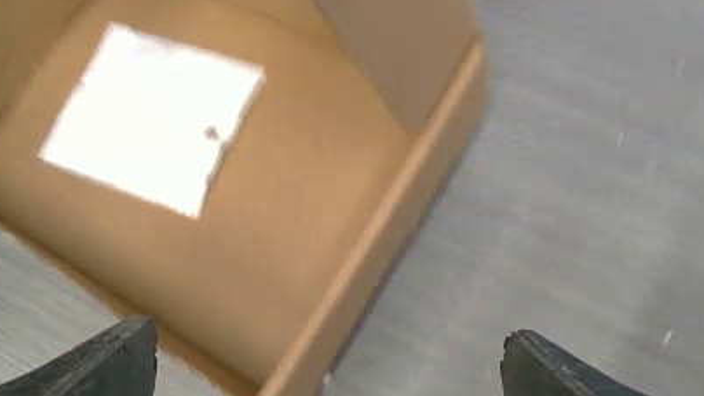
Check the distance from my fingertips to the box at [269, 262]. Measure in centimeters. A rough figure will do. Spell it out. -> Twenty-two centimetres.
